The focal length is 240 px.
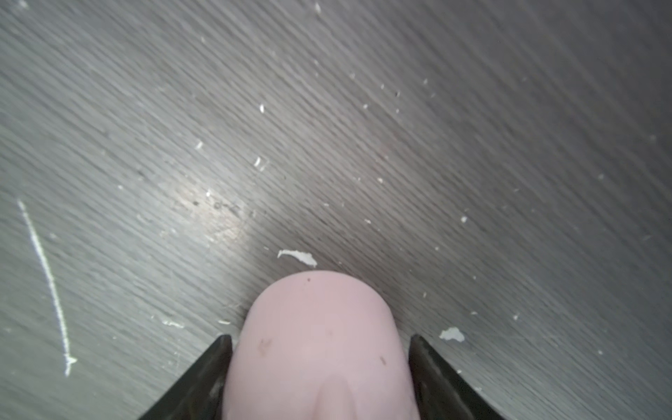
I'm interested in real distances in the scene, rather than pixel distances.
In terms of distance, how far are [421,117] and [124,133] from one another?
0.105 metres

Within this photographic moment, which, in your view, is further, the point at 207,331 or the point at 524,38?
the point at 207,331

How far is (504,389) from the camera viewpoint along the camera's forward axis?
0.109 m

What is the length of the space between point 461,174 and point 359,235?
0.043 meters

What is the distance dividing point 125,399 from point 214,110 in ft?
0.443

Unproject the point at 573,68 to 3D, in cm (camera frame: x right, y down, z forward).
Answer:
(8.2, -4.4, 7.7)

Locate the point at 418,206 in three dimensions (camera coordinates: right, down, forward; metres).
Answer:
(0.036, -0.002, 0.089)

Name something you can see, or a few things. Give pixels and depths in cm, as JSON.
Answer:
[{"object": "pink dome cap", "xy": [320, 306], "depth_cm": 8.0}, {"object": "tabletop", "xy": [473, 109], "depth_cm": 8.1}]

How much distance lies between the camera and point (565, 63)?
77 mm

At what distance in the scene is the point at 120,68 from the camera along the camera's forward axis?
0.079 metres

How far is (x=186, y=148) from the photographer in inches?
3.35

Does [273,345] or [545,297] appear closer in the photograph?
[273,345]

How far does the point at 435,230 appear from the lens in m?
0.091

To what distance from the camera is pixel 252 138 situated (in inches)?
3.30

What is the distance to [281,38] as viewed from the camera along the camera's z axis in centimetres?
7.6

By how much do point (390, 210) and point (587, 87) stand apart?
75 mm

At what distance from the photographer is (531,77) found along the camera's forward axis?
0.078 meters
